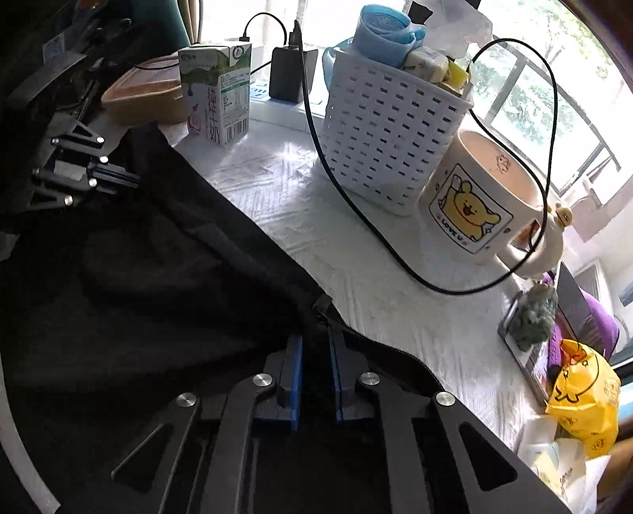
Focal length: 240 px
[request] Estimate the camera's range to the white tablecloth @ (x=396, y=308).
1) 15.5 cm 2) 4.7 cm 3) 8.5 cm
[reply] 1) 15.5 cm
[request] The white tablecloth @ (x=396, y=308) from the bear mug @ (x=483, y=206), distance?
1) 9.7 cm 2) 5.0 cm
[reply] 1) 9.7 cm
[request] Please estimate how far the black pants @ (x=150, y=277) lies from the spot at pixel (x=302, y=184).
1) 22.7 cm 2) 13.9 cm
[reply] 2) 13.9 cm
[request] Tell me which of the bear mug @ (x=483, y=206) and the spot at pixel (x=321, y=438) sits nearer to the lens.
1) the bear mug @ (x=483, y=206) 2) the spot at pixel (x=321, y=438)
[reply] 2) the spot at pixel (x=321, y=438)
[request] camera to the black pants @ (x=150, y=277) distance pls
1) 13.2 cm 2) 6.1 cm
[reply] 1) 13.2 cm
